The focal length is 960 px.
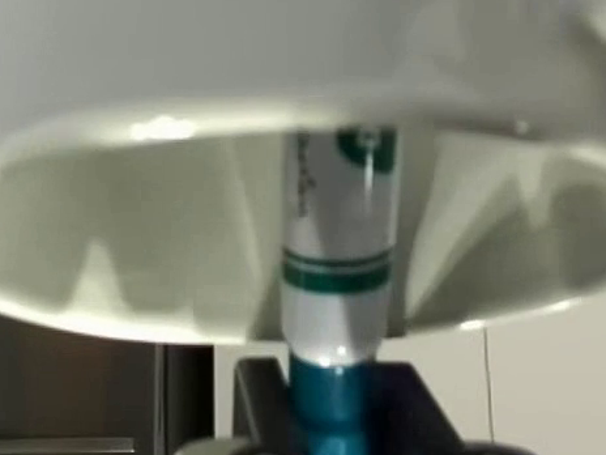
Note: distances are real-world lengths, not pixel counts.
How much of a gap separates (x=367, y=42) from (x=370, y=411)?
8.2 centimetres

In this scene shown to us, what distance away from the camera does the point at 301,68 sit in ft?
0.273

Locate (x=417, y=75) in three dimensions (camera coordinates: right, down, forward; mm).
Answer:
(9, -13, 85)

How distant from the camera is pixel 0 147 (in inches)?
3.48

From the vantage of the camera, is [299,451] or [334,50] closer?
[334,50]

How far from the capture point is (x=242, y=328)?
0.556 ft

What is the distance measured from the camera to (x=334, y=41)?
3.33 inches

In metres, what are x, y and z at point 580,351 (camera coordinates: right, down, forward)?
(0.763, 0.352, 2.824)

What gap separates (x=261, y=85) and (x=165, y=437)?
2738 mm

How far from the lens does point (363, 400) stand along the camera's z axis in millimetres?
150

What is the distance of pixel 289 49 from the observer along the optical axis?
8.4 cm

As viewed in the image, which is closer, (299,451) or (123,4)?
(123,4)

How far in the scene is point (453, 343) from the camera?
9.557ft

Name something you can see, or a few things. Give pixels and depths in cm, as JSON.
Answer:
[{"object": "white mug", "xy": [220, 3], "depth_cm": 8.6}, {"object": "green marker", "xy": [336, 335], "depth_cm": 14.4}]

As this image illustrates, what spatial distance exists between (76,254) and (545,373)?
9.166ft

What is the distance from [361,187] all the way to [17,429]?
9.443ft

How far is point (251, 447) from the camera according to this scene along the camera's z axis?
0.431 feet
